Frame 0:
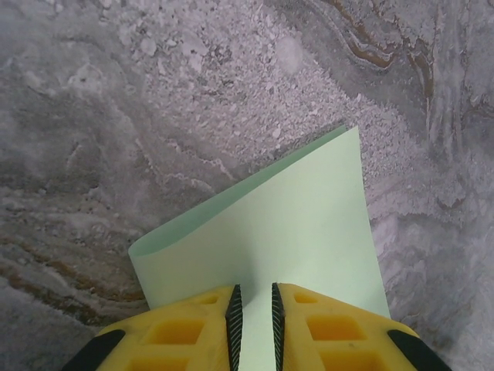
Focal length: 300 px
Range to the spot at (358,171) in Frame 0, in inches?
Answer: Around 5.0 inches.
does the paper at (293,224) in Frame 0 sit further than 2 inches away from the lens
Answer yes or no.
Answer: Yes.
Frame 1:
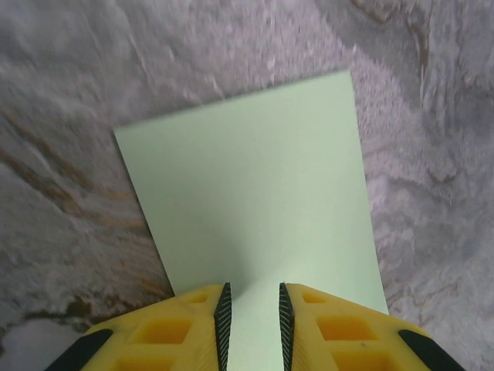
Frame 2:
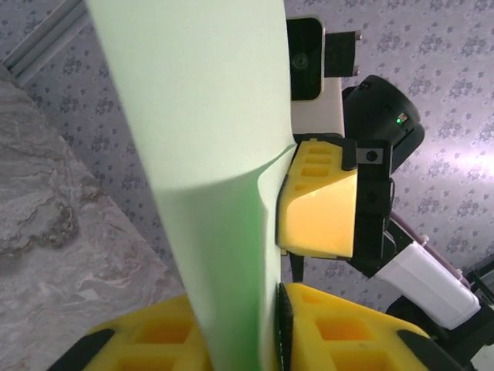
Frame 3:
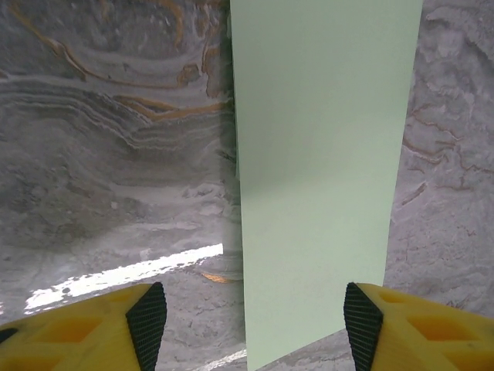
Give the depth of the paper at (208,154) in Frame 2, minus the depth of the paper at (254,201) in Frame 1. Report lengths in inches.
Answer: -1.6 inches.
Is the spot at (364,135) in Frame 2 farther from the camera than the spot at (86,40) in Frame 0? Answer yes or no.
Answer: Yes.
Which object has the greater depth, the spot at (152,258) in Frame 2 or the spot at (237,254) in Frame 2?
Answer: The spot at (152,258) in Frame 2.
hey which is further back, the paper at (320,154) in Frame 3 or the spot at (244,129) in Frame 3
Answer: The paper at (320,154) in Frame 3.
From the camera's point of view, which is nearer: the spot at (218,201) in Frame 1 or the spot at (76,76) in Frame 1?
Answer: The spot at (76,76) in Frame 1.
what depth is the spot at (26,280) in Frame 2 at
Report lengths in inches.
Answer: Around 15.2 inches.
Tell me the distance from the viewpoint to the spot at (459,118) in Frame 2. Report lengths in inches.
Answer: Around 24.7 inches.
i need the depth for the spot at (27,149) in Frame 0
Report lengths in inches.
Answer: Around 2.5 inches.
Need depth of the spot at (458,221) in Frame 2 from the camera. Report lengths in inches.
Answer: Around 26.0 inches.
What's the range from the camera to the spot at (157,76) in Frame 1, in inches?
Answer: Around 3.1 inches.
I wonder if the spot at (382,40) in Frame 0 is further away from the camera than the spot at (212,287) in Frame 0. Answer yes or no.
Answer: Yes.
